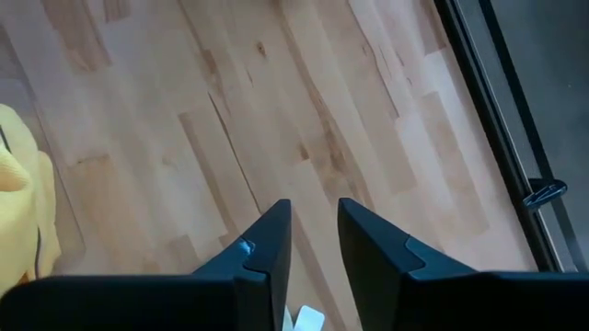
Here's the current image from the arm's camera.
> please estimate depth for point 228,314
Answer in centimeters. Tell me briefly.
From where the picture was taken, point 228,314 is about 3.4 centimeters away.
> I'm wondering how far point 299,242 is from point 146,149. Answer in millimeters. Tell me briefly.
The estimated distance from point 299,242 to point 146,149 is 219 millimeters.
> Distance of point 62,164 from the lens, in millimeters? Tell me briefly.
Point 62,164 sits 332 millimeters from the camera.
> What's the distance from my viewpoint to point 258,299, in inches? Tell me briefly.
The range from the camera to point 258,299 is 1.8 inches.
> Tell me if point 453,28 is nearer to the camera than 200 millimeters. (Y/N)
N
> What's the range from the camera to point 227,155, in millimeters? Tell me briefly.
The depth of point 227,155 is 372 millimeters.
